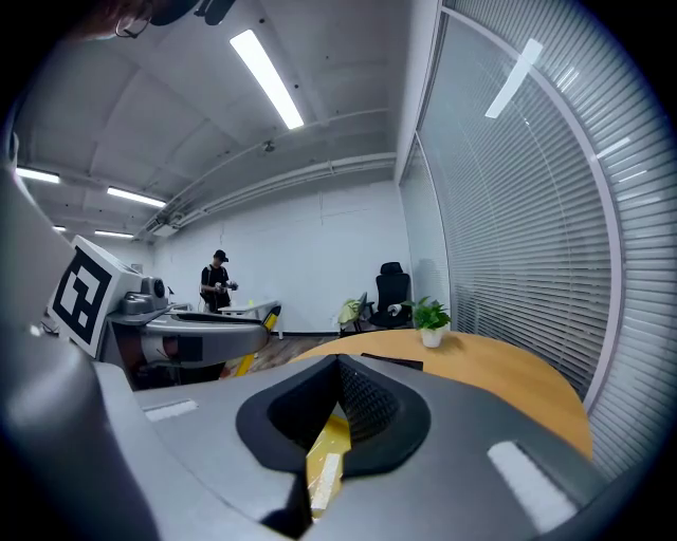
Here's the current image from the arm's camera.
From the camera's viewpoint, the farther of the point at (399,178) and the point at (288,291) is the point at (288,291).
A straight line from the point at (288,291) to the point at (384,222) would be 2.11 meters long.
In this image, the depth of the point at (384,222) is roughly 2.56 meters.
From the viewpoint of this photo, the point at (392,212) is 2.53 meters away.
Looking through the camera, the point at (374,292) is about 2.61 meters away.
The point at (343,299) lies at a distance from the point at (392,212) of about 1.71 meters.
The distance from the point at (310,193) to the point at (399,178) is 1.61 meters.
